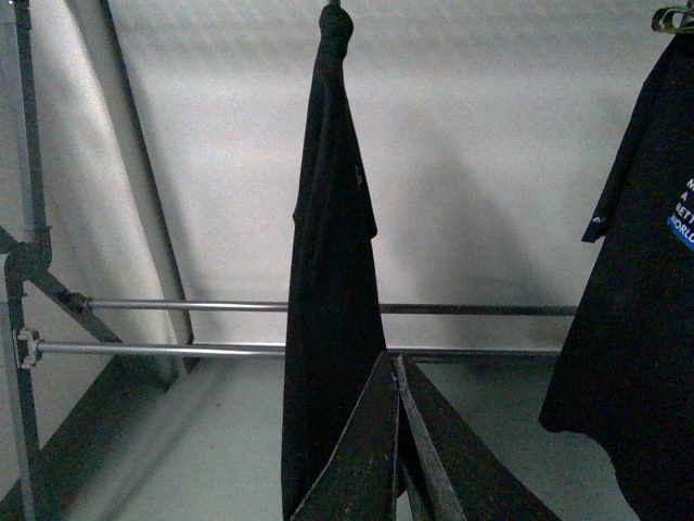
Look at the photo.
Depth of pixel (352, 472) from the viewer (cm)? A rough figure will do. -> 6 cm
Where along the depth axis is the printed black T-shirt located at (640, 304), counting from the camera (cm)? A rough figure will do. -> 72 cm
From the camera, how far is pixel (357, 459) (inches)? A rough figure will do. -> 3 in
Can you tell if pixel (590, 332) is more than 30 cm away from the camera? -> Yes
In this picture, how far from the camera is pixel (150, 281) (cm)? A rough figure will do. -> 121 cm
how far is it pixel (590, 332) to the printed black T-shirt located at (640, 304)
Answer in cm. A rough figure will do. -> 13 cm
